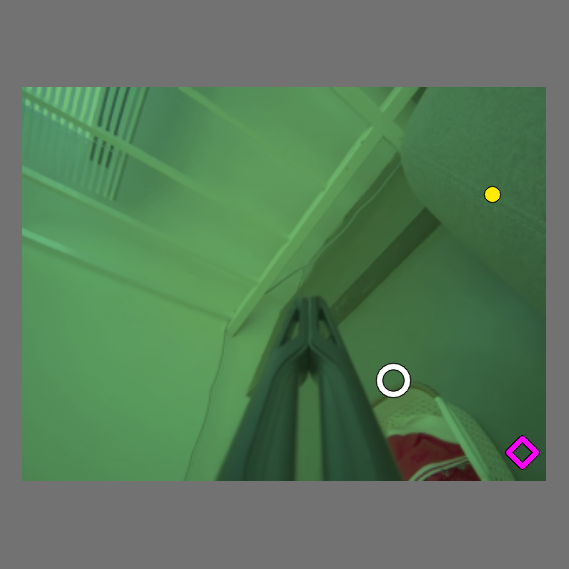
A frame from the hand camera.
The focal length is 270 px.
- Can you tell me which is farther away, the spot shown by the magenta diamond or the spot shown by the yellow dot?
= spot shown by the magenta diamond
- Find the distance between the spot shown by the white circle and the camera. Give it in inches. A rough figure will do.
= 23
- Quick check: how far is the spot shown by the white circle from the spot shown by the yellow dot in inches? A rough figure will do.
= 19
